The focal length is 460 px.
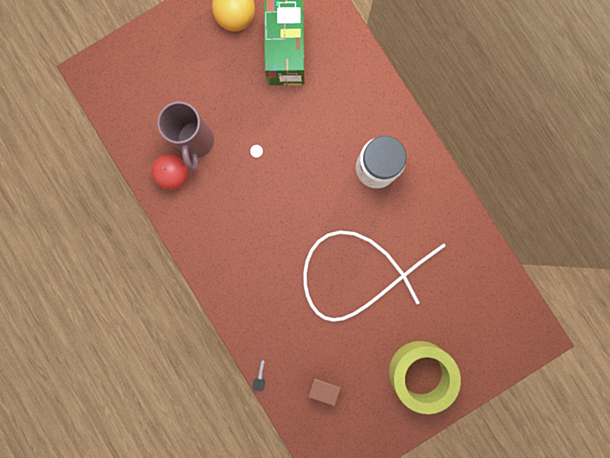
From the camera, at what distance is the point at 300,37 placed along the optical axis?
78.0 cm

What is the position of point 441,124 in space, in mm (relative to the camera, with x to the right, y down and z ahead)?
(436, -333, 1467)

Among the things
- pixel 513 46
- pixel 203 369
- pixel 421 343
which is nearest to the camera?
pixel 421 343

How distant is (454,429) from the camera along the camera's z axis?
1.702 m

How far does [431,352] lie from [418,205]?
0.257 metres

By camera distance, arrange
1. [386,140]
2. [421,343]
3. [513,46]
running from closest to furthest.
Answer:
[386,140]
[421,343]
[513,46]

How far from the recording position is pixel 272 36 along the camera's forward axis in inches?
30.73

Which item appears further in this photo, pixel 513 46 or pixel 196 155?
pixel 513 46

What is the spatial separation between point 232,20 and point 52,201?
4.281 ft

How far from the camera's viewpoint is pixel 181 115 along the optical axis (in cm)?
79.0

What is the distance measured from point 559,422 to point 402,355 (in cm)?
130.4

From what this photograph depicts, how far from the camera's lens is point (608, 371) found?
5.603 feet

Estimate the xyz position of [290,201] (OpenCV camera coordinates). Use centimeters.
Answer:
(-2.6, -5.1, 83.5)

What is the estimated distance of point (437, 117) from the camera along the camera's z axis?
57.50 inches

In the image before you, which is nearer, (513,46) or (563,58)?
(563,58)

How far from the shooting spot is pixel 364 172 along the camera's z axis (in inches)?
29.81

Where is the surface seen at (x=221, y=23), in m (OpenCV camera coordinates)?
(-0.148, -0.364, 0.811)

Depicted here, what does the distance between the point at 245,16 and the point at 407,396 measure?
0.708 meters

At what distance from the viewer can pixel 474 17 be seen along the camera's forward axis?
99.6cm

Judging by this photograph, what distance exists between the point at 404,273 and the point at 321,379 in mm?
237

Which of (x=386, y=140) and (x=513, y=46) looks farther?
(x=513, y=46)

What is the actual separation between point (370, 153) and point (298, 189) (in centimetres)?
16.1

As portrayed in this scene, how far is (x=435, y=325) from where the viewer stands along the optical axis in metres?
0.821
